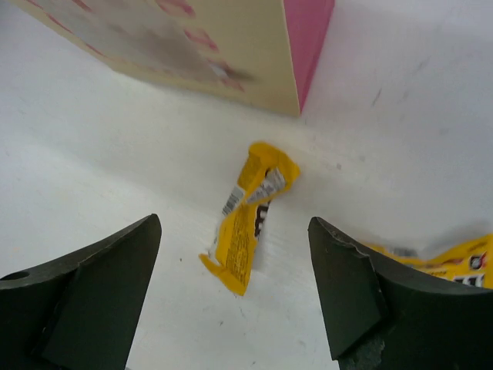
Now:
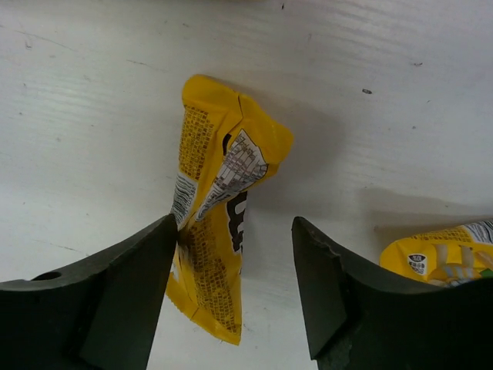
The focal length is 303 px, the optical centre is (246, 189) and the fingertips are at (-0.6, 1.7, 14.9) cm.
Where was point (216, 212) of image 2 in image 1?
[252, 207]
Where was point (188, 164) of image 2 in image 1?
[243, 181]
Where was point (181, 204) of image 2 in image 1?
[231, 203]
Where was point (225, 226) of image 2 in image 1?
[253, 220]
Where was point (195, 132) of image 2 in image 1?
[251, 166]
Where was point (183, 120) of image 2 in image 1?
[246, 160]
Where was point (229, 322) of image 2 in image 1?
[242, 276]
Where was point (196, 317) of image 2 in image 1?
[220, 275]
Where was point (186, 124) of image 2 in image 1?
[247, 162]
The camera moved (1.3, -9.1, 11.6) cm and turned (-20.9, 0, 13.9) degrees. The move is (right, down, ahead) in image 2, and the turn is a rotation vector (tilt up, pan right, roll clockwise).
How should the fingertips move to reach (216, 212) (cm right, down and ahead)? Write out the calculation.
In image 1: (252, 207)
Lens distortion: small
With the camera's turn undone = (252, 207) rotated by (20.9, 0, -13.9) degrees = (243, 92)
Parallax in y = 92 - 212 = -120 px
Pixels from centre = 92 - 189 = -97 px
Depth = (focal length · move down - pixels from centre · move ahead) / parallax = (303 · (-9.1) - (-97) · 11.6) / (-120) = (-2757.3 - (-1125.2)) / (-120) = -1632.1 / (-120) = 13.6 cm
Right of the camera = (x - centre x) · depth / focal length = (216 - 246) · 13.6 / 303 = -1.3 cm
Down from the camera = (y - centre y) · depth / focal length = (212 - 189) · 13.6 / 303 = 1.0 cm
Offset = (right, down, depth) - fingertips = (-1.3, 1.0, 13.6) - (-0.6, 1.7, 14.9) = (-0.7, -0.7, -1.3) cm
Between the fingers? maybe
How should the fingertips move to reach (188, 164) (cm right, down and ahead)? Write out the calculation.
In image 1: (243, 181)
Lens distortion: small
With the camera's turn undone = (243, 181) rotated by (20.9, 0, -13.9) degrees = (227, 66)
Parallax in y = 66 - 164 = -98 px
Pixels from centre = 66 - 189 = -123 px
Depth = (focal length · move down - pixels from centre · move ahead) / parallax = (303 · (-9.1) - (-123) · 11.6) / (-98) = (-2757.3 - (-1426.8)) / (-98) = -1330.5 / (-98) = 13.6 cm
Right of the camera = (x - centre x) · depth / focal length = (188 - 246) · 13.6 / 303 = -2.6 cm
Down from the camera = (y - centre y) · depth / focal length = (164 - 189) · 13.6 / 303 = -1.1 cm
Offset = (right, down, depth) - fingertips = (-2.6, -1.1, 13.6) - (-0.6, 1.7, 14.9) = (-2.0, -2.8, -1.3) cm
Between the fingers? no
